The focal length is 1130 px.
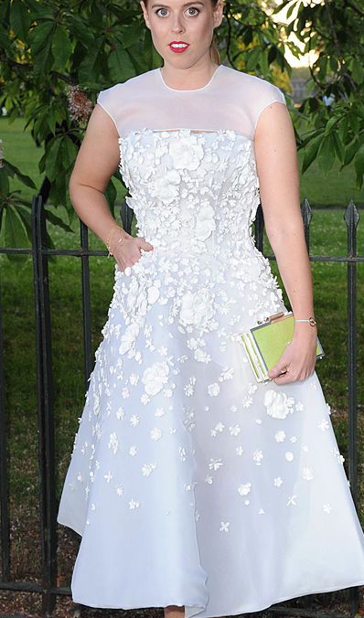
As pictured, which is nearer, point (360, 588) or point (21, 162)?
point (360, 588)

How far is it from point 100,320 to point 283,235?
683 cm

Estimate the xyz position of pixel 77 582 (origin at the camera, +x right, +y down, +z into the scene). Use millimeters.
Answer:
(-278, 726, 2955)

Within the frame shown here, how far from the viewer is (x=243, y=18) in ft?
23.8

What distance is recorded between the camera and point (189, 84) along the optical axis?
296 centimetres

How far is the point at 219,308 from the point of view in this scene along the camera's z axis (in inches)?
116

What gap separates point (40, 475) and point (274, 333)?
151 centimetres

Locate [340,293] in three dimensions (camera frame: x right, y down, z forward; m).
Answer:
(1.59, -0.16, 11.32)

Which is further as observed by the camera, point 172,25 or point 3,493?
point 3,493

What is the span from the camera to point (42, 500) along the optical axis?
4.06m

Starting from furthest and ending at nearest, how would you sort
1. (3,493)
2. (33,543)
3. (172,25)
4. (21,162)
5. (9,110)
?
(21,162) → (9,110) → (33,543) → (3,493) → (172,25)

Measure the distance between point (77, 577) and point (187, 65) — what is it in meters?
1.37

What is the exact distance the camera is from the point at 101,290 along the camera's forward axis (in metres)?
11.4

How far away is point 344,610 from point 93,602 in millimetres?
1592

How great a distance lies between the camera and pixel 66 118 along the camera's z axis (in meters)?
4.98

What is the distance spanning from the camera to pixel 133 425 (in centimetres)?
293

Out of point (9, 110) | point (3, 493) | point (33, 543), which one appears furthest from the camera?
point (9, 110)

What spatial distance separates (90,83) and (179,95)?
1489 mm

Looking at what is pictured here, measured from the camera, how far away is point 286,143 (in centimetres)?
292

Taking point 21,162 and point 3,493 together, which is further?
point 21,162

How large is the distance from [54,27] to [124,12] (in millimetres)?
464

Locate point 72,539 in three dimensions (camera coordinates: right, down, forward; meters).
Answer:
(-0.48, 1.02, 4.95)

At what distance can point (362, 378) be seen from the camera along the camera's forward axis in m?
7.95
